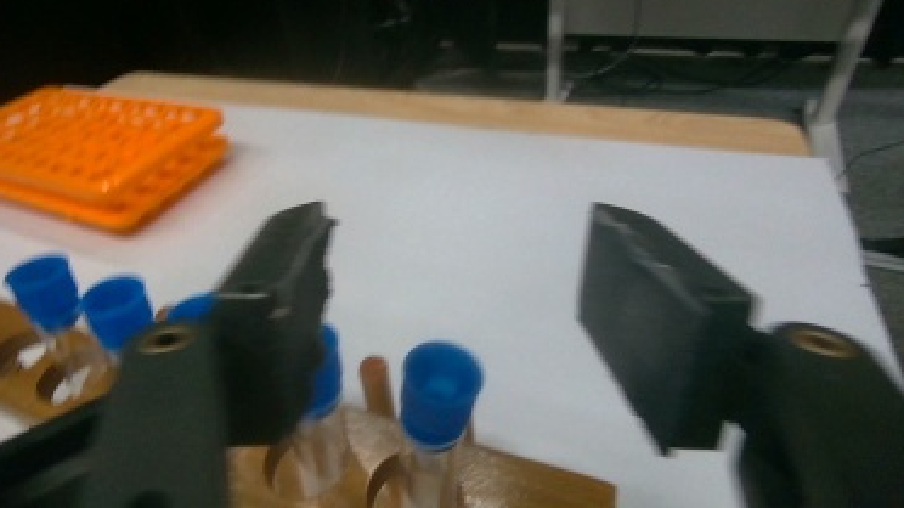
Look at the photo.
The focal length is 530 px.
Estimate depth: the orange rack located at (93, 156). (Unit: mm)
389 millimeters

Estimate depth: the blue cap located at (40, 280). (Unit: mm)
155 millimeters

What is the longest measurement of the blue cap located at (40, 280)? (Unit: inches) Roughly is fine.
1 inch

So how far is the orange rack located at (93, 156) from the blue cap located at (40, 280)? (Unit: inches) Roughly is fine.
11 inches

